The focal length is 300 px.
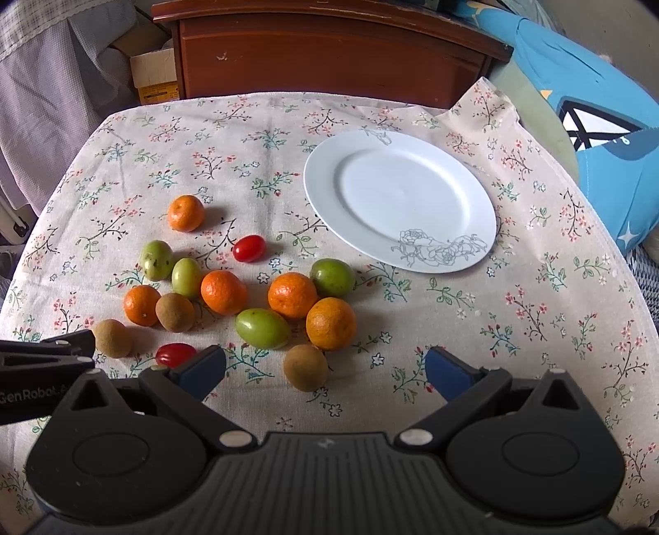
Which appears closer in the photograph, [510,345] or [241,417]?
[241,417]

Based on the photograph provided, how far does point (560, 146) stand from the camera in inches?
9.69

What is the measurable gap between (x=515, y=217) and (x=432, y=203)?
0.122m

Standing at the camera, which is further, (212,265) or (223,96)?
(223,96)

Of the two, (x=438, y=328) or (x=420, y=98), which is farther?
(x=420, y=98)

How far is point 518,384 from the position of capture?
74 mm

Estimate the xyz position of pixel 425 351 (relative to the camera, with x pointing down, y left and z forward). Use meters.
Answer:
(0.056, -0.075, 0.216)

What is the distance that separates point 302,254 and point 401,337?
0.339 feet

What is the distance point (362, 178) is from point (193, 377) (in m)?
0.263

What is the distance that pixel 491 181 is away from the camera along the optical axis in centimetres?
34.1

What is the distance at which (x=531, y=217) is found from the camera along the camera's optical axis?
1.011ft

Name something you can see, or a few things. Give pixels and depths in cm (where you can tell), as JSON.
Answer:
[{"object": "red cherry tomato", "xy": [176, 355]}, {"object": "round green fruit", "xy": [332, 278], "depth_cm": 21.3}, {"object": "white plate", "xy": [330, 181], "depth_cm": 28.9}, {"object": "oval green fruit", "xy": [262, 328], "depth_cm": 18.9}, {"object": "brown kiwi", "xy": [306, 367], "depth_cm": 17.9}, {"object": "tangerine", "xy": [330, 323], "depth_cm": 18.8}]

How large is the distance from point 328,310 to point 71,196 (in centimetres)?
32.1

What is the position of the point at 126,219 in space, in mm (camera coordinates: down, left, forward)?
(-55, 192, 248)

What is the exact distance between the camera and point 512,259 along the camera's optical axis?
10.70 inches

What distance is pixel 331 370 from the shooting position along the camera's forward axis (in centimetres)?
20.1

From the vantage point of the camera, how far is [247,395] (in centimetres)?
18.3

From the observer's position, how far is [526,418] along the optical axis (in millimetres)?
54
